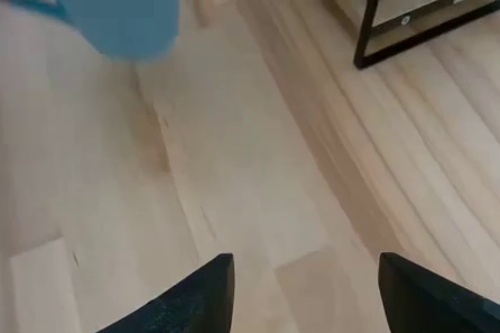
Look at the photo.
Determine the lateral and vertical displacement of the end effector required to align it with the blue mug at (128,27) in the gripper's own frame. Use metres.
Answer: Left by 0.089m; up by 0.076m.
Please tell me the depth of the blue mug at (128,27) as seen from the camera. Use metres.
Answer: 0.191m.
